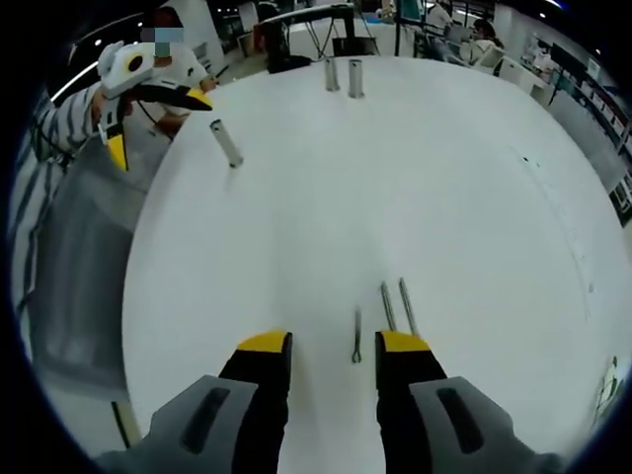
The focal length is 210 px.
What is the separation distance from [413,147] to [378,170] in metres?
0.061

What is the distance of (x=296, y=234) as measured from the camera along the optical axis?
6.75 inches

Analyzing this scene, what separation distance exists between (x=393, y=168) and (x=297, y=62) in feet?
1.404

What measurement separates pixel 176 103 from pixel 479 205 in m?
0.392

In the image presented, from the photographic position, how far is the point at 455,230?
158mm

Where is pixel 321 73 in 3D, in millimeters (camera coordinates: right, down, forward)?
(-10, -360, 344)

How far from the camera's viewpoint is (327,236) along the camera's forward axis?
6.61 inches

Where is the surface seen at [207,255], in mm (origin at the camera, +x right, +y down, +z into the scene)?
(-109, 13, 172)

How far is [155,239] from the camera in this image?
19.0cm

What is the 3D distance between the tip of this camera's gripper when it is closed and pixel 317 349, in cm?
1.6

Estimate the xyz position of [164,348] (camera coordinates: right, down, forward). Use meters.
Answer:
(-0.152, 0.100, 0.134)

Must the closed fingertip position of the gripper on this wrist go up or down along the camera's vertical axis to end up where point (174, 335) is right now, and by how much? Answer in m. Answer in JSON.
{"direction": "down", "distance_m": 0.024}

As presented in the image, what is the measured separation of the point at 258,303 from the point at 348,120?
0.238m

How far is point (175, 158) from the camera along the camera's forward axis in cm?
26.2

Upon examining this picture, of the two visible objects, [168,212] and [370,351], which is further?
[168,212]

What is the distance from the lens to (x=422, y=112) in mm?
245

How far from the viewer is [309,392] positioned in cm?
11.6

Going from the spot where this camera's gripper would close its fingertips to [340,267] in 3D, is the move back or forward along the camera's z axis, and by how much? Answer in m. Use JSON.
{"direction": "forward", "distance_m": 0.030}

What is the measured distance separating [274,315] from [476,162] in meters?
0.270

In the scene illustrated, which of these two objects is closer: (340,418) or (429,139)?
(340,418)

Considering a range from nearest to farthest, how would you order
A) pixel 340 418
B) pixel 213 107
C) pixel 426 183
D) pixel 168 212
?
pixel 340 418 < pixel 426 183 < pixel 168 212 < pixel 213 107

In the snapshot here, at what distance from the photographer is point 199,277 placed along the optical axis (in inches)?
6.40

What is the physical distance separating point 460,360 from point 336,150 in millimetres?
230

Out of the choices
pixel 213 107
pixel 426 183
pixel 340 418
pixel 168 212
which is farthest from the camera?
pixel 213 107

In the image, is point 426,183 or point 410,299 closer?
point 410,299

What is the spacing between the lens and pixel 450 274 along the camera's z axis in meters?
0.142

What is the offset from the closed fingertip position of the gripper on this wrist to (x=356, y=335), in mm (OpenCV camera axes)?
(17, 2, 7)
